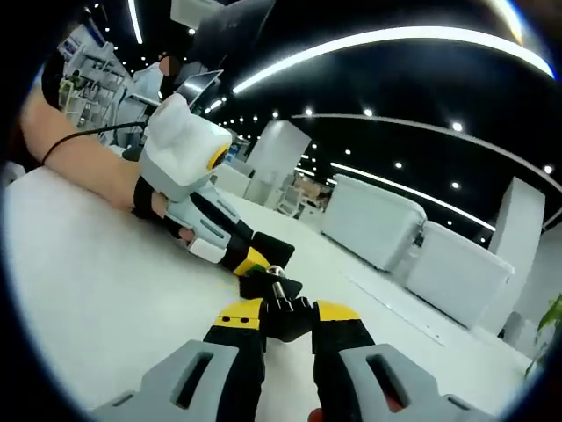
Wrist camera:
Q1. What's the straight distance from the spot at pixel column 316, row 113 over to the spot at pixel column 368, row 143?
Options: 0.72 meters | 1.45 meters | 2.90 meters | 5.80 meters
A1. 1.45 meters

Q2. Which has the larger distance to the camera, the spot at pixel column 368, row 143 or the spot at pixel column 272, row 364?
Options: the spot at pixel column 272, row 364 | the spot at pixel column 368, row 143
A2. the spot at pixel column 368, row 143

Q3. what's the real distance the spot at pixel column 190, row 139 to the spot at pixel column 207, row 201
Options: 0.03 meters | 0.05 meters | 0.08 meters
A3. 0.08 meters

